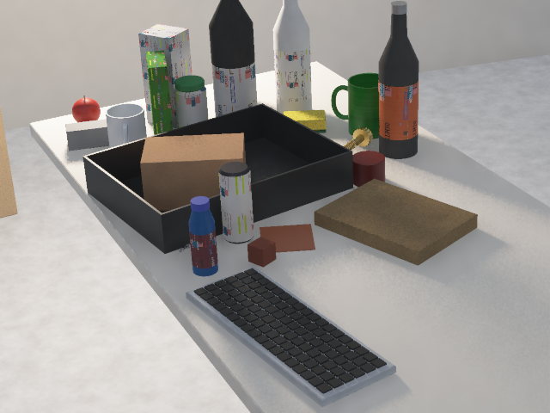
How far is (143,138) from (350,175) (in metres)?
0.40

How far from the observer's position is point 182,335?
3.27 metres

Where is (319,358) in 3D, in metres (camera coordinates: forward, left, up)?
(1.658, -0.063, -0.215)

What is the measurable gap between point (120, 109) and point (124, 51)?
2319mm

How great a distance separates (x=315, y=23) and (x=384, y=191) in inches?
109.58

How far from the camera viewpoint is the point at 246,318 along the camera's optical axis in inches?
69.24

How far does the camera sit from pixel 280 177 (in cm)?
206.4

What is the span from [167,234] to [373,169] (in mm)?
422

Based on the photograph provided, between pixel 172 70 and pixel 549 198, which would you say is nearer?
pixel 172 70

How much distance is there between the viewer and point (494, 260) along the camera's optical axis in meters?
1.91

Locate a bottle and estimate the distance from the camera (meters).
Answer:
[398, 90], 2.211 meters

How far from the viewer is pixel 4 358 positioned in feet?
10.53

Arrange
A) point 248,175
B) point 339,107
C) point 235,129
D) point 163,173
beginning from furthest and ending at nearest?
point 339,107 > point 235,129 > point 163,173 > point 248,175

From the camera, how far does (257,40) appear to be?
15.586 ft

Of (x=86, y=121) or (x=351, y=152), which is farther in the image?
(x=86, y=121)

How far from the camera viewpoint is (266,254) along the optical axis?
1.92 m

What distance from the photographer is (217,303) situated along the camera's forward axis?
1.80 metres

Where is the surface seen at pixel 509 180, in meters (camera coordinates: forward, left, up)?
(4.045, -0.810, 0.091)
